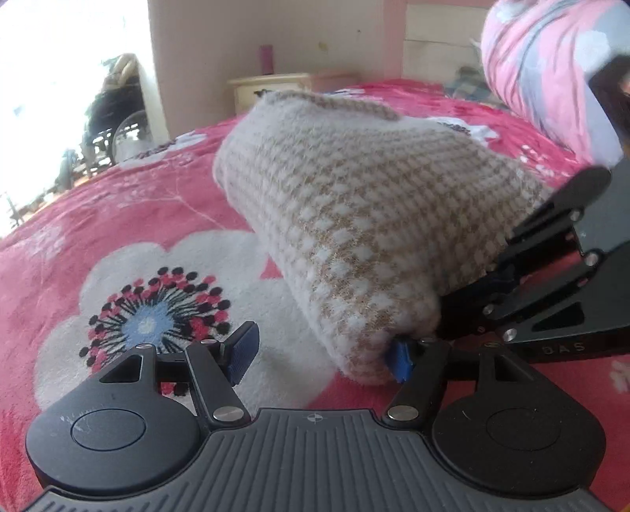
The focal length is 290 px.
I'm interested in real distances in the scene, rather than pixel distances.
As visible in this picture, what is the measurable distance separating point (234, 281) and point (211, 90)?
1.545m

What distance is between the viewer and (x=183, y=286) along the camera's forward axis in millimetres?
213

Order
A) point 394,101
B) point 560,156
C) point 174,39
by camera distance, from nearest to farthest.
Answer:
point 560,156 < point 394,101 < point 174,39

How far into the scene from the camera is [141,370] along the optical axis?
7.3 cm

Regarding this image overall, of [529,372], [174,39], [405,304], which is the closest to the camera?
[529,372]

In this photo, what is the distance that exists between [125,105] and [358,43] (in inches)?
55.64

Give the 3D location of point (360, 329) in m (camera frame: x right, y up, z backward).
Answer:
(0.018, -0.028, -0.120)

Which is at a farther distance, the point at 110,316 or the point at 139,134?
the point at 139,134

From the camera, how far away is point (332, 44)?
1238 millimetres

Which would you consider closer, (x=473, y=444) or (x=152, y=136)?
(x=473, y=444)

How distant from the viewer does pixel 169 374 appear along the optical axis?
83 millimetres

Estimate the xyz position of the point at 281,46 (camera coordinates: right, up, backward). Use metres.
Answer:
(-0.208, 1.262, -1.410)

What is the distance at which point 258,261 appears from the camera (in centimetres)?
23.1

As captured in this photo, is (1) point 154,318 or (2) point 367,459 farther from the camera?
(1) point 154,318

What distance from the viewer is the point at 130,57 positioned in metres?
1.189

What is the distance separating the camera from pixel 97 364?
6.12 inches

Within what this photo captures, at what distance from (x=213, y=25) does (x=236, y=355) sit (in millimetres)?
1727

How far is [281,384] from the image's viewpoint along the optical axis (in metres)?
0.146

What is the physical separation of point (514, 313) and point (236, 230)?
23.3cm

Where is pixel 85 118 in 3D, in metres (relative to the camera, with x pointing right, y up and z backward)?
(-1.452, 0.896, -1.277)

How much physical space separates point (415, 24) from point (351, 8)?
38.3 centimetres

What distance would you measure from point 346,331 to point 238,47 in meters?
1.735

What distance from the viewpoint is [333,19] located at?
113.1cm
